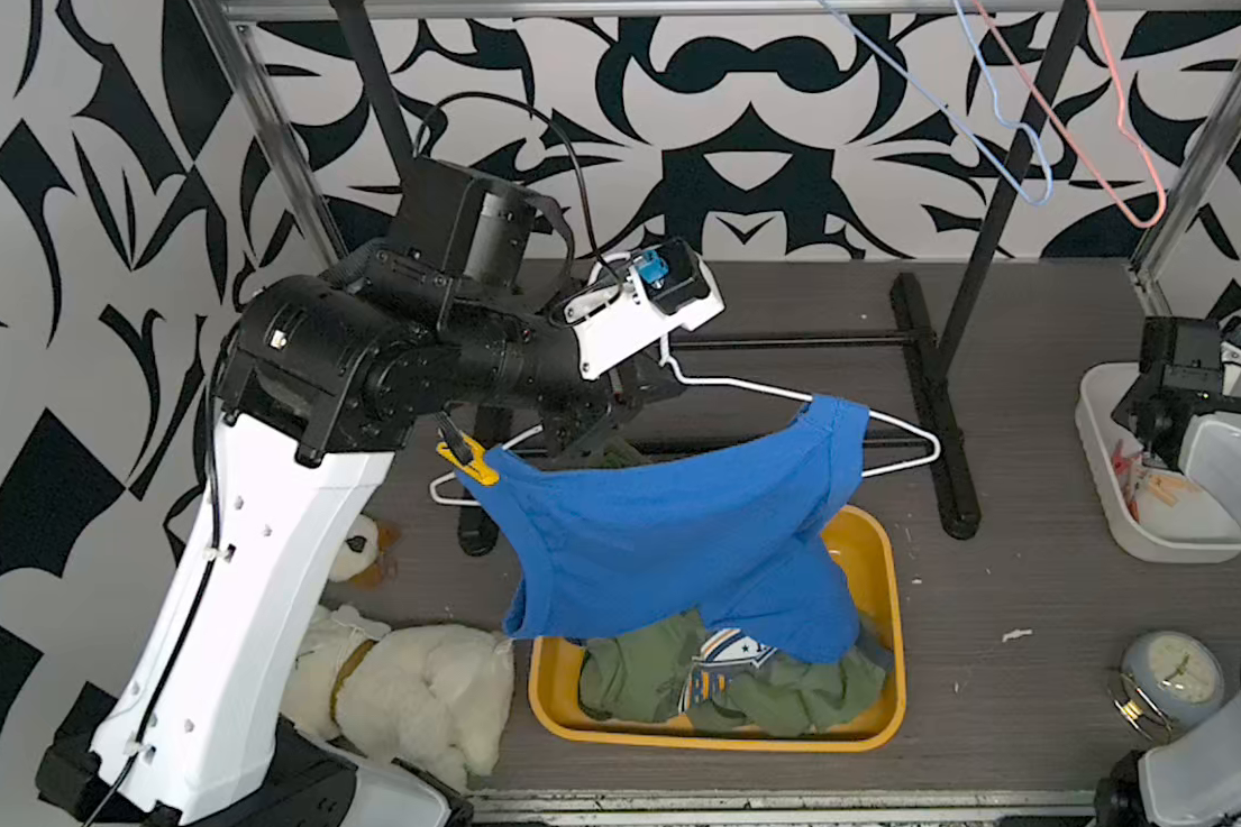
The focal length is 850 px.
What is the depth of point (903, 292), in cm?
117.0
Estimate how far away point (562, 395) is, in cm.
49.8
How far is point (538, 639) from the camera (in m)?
0.81
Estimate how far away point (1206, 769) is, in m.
0.59
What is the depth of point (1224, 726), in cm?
57.2
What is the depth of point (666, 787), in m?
0.81
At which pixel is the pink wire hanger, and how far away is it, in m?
(1135, 143), 1.134 m
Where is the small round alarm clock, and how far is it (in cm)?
(1166, 678), 81.9 cm
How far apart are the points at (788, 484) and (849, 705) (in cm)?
28.4
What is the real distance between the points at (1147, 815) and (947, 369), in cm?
51.5
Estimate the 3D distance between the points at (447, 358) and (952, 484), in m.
0.71
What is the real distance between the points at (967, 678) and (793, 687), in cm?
20.7
